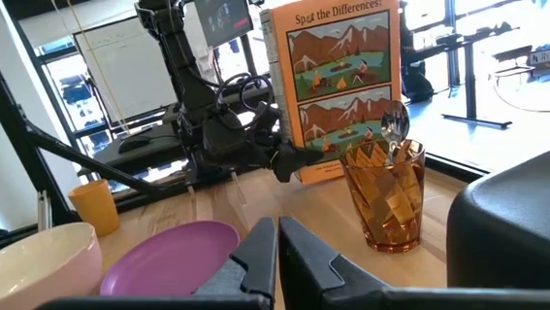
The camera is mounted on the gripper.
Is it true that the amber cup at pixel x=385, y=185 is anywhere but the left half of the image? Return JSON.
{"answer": "yes"}
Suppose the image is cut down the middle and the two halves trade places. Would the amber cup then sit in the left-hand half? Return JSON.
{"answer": "yes"}
